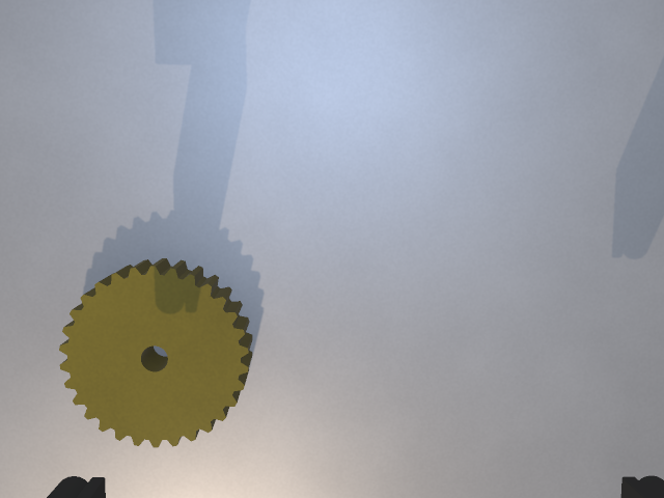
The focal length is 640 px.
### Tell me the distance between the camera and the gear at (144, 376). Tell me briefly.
14.4 cm, roughly.

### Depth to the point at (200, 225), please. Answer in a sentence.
I'd say 15.1 cm.

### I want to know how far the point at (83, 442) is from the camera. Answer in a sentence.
I'd say 15.7 cm.

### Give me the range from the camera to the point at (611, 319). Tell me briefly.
About 15.8 cm from the camera.

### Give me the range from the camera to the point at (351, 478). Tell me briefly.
16.1 cm or so.

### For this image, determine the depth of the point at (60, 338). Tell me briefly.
About 15.3 cm from the camera.

